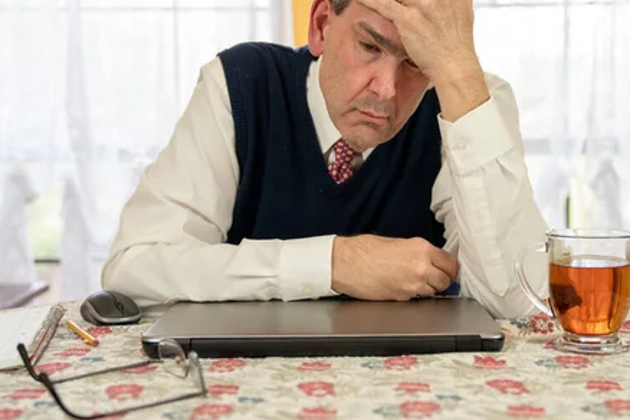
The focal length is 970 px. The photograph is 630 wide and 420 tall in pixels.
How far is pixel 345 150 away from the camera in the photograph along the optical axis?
1774 millimetres

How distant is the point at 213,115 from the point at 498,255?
60 centimetres

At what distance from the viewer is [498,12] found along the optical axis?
295 centimetres

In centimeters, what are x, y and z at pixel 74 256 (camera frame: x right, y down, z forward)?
(-75, 15, 308)

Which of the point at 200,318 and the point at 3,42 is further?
the point at 3,42

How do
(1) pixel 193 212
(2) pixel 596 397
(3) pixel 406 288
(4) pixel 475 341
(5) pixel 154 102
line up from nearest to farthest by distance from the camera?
(2) pixel 596 397, (4) pixel 475 341, (3) pixel 406 288, (1) pixel 193 212, (5) pixel 154 102

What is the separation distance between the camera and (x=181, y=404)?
0.81 meters

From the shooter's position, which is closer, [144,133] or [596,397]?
[596,397]

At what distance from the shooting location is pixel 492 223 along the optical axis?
139 centimetres

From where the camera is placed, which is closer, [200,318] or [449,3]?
[200,318]

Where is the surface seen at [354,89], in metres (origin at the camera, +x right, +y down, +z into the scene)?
(0.06, -0.19, 1.57)

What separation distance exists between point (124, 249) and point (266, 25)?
1619 mm

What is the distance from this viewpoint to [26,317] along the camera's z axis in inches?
47.7

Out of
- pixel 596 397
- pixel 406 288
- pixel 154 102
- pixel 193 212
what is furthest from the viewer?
pixel 154 102

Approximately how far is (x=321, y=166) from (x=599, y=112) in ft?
4.87

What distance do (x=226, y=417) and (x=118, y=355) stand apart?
0.97 ft

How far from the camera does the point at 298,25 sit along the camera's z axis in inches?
118

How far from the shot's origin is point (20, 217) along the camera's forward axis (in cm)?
308

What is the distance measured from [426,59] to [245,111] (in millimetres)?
424

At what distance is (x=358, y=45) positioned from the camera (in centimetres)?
156

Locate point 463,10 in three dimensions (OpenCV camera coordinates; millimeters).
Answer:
(221, -296, 1435)

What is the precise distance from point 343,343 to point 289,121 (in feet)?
2.72

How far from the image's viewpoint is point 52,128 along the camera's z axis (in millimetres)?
3034
